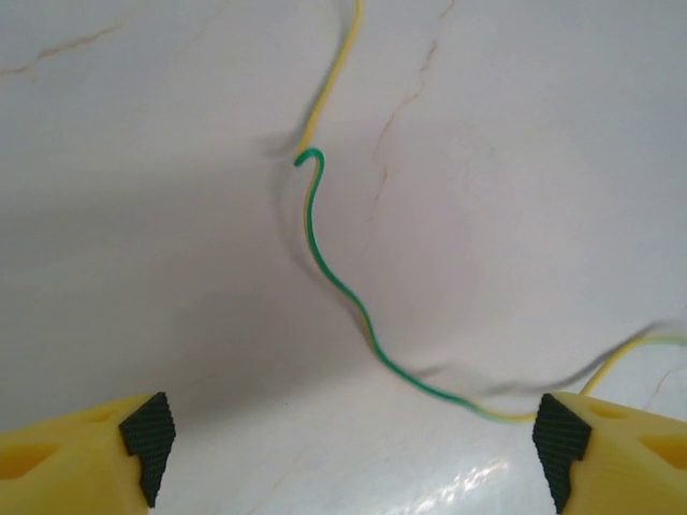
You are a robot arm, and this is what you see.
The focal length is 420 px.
(1) Point (32,371) — depth? Roughly is fine.
Solution: 0.12 meters
(2) Out of point (584,156) and point (45,30), which one is the farther away?
Solution: point (584,156)
(3) Looking at this photo, what's the depth of point (667,266)? Roughly is fine.
Solution: 0.20 meters
(4) What is the distance between point (32,371) and point (22,202), measured point to point? Roughly is fine.
Solution: 0.05 meters
(5) Need depth of point (501,367) from the camera. Roughly is fine.
Solution: 0.17 meters
